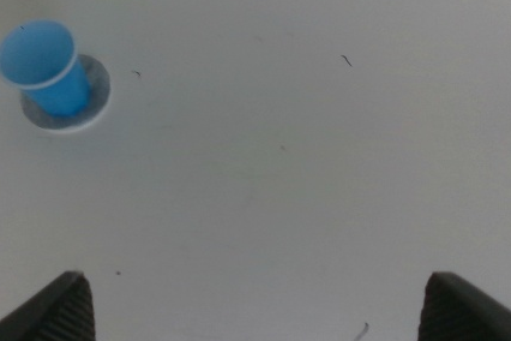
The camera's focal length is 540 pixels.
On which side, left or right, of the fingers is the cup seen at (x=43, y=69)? left
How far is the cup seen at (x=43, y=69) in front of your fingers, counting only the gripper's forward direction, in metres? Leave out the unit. 0.380
